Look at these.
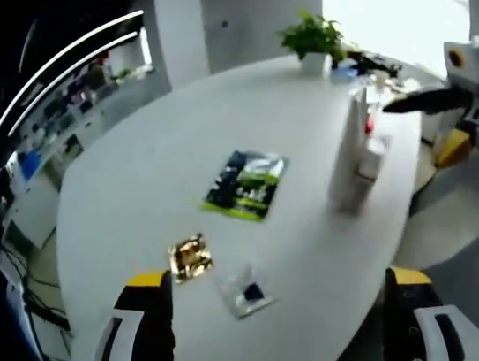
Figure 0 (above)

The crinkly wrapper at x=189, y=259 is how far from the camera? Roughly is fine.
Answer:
~25 cm
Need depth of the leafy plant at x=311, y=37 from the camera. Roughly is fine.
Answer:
~69 cm
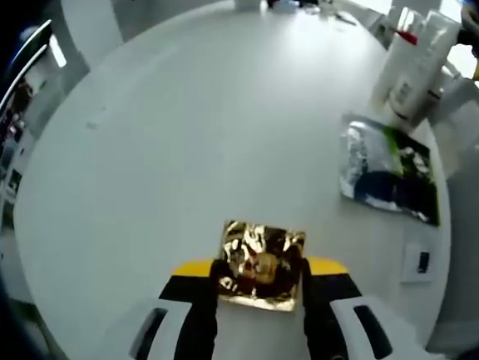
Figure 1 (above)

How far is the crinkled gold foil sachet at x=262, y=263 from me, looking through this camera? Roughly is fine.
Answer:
~12 cm
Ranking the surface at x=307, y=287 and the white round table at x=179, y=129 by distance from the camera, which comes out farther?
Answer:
the white round table at x=179, y=129
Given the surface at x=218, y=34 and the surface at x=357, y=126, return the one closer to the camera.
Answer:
the surface at x=357, y=126
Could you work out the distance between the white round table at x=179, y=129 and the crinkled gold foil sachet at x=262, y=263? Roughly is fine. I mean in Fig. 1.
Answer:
~16 cm
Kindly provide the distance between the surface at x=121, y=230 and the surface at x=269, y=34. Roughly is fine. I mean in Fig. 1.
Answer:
~48 cm
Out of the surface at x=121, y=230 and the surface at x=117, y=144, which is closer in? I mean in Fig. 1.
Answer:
the surface at x=121, y=230
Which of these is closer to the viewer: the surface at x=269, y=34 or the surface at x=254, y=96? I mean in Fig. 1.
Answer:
the surface at x=254, y=96
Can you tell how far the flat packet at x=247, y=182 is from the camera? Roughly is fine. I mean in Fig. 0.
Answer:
~33 cm
